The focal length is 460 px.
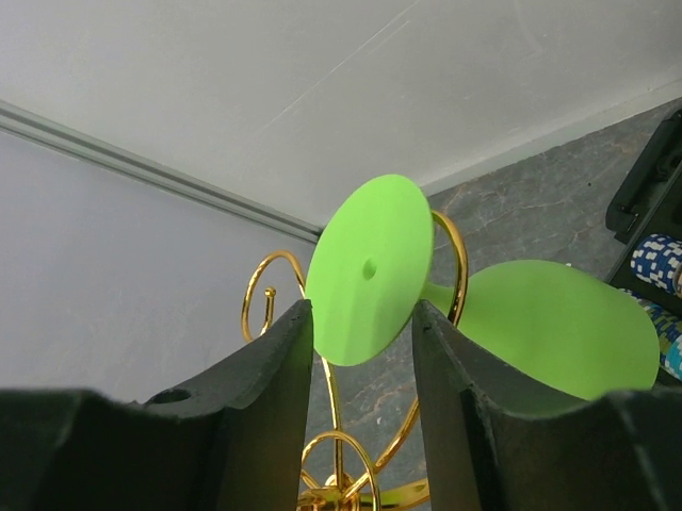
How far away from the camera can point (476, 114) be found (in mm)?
545

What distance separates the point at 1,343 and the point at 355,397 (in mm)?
471

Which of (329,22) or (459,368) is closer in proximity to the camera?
(459,368)

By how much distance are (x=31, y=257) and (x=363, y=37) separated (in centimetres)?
53.1

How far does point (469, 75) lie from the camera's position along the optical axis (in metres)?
0.487

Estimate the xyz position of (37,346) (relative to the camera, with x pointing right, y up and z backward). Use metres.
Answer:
(-0.403, -0.122, -0.634)

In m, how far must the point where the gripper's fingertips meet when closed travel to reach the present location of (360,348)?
0.019

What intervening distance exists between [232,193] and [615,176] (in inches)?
23.48

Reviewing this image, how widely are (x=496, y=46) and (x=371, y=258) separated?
1.224 ft

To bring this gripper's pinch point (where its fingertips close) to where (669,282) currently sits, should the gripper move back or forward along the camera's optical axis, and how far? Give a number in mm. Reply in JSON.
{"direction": "forward", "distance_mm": 184}

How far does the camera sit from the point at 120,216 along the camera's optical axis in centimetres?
73.0

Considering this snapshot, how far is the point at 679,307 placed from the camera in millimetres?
330

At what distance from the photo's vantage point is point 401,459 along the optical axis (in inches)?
22.64

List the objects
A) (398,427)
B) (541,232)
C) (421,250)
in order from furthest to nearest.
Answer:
(398,427) → (541,232) → (421,250)

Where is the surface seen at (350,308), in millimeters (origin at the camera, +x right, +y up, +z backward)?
(4, -20, -175)

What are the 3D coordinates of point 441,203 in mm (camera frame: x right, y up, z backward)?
(145, 74, -651)

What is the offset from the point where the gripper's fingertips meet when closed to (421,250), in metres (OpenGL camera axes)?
(0.019, 0.019, -0.001)

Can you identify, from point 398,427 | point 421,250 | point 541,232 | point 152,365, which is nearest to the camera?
point 421,250

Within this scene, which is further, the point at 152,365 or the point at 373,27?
the point at 152,365

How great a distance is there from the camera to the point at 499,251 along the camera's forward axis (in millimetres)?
547

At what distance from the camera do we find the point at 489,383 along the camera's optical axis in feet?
0.262

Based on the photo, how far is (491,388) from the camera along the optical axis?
0.253ft

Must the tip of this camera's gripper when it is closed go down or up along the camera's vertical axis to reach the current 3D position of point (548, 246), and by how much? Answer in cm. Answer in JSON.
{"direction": "up", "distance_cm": 2.7}

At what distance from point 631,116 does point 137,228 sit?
0.689 metres

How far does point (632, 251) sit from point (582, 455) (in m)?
0.396

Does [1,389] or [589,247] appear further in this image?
[1,389]

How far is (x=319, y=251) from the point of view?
21.0 cm
